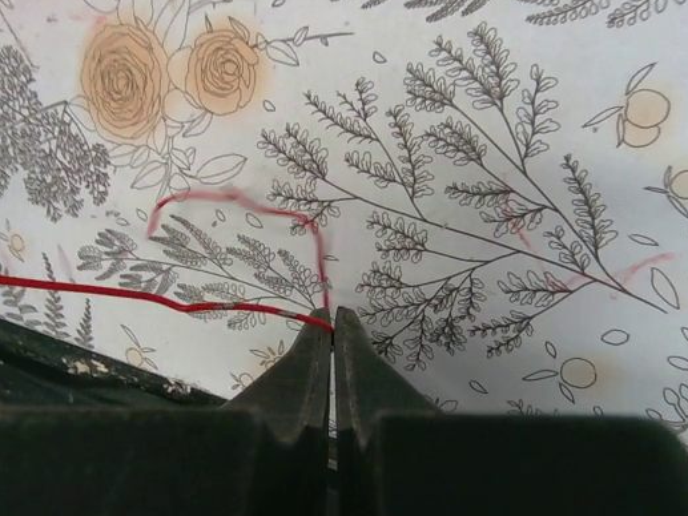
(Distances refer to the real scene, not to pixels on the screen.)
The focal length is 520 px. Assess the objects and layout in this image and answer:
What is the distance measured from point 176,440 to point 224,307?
0.15m

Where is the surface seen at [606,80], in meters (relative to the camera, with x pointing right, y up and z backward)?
(0.063, 0.043, -0.126)

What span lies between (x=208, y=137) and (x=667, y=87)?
0.429ft

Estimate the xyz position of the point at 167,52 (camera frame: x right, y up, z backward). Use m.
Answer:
(-0.059, 0.068, -0.171)

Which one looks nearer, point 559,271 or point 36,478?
point 36,478

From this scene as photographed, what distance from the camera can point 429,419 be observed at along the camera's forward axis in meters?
0.04

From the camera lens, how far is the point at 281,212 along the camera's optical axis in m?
0.17

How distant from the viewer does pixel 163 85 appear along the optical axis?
17.5 centimetres

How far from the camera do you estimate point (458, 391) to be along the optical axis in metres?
0.16

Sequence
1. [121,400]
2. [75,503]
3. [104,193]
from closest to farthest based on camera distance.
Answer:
[75,503]
[104,193]
[121,400]

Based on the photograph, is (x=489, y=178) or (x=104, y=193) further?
(x=104, y=193)

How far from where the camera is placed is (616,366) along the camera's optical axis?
0.453 feet

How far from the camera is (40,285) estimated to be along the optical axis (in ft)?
0.71

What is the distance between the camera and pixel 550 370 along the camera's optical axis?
0.14m

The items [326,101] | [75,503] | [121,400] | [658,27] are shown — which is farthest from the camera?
[121,400]

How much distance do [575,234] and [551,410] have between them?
50 mm

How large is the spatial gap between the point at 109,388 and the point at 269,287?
0.10 meters

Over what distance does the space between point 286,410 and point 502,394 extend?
0.09 metres

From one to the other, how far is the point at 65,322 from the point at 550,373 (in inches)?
7.42

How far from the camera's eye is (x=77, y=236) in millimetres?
204

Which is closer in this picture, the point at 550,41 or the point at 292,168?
the point at 550,41

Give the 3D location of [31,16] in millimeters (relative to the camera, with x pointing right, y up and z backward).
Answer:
(-116, 90, -191)

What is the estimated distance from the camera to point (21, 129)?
204 mm
